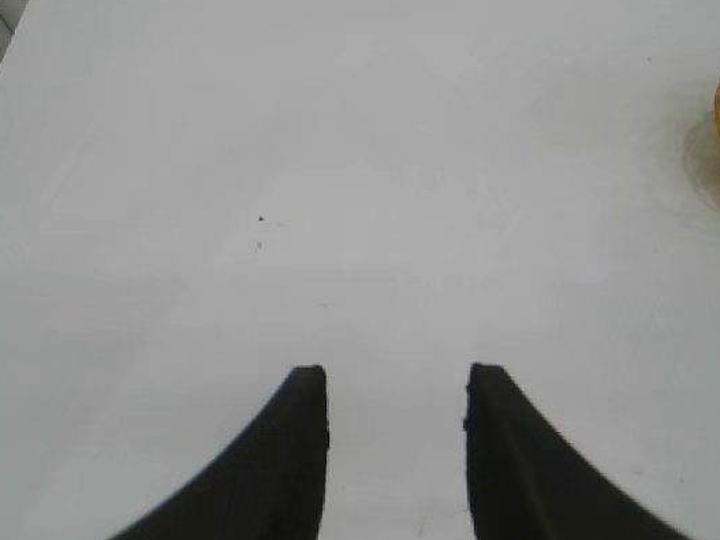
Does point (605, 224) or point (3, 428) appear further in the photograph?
point (605, 224)

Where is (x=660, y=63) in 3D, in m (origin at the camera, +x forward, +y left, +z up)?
(0.488, -0.212, 0.146)

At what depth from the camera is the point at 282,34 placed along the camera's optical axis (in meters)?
0.52

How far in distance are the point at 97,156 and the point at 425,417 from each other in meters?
0.27

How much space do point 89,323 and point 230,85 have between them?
19.5 cm

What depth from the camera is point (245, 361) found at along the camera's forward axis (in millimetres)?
371

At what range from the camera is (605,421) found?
34.2cm

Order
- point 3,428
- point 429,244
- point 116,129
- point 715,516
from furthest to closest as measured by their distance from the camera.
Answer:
point 116,129 > point 429,244 > point 3,428 > point 715,516

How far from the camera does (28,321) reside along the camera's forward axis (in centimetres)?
39.1

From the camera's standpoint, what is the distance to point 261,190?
17.19 inches

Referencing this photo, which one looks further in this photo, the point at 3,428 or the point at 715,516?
the point at 3,428

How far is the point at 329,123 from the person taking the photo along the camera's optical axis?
468 millimetres

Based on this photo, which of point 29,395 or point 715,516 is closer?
point 715,516

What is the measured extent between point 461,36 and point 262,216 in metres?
0.21

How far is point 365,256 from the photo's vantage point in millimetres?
406

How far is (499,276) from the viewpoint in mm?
393

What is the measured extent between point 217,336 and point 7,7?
42.8 centimetres

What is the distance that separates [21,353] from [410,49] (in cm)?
31.9

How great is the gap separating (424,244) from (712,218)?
17.2cm

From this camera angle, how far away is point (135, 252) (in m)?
0.41

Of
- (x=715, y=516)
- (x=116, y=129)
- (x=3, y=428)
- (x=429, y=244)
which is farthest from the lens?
(x=116, y=129)

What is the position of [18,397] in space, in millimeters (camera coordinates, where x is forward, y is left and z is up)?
(366, 170, -63)

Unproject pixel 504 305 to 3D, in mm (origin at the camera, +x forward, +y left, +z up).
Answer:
(382, -79, -19)
